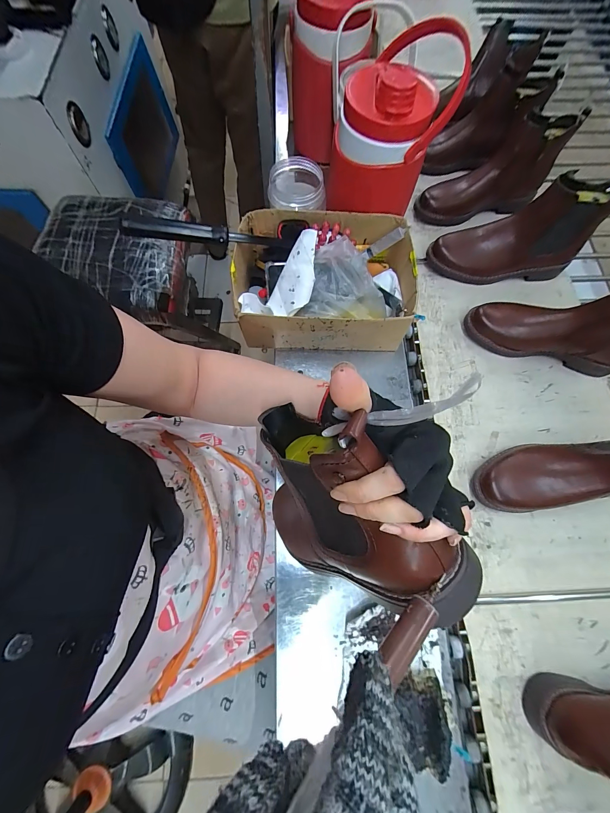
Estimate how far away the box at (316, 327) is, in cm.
50.8
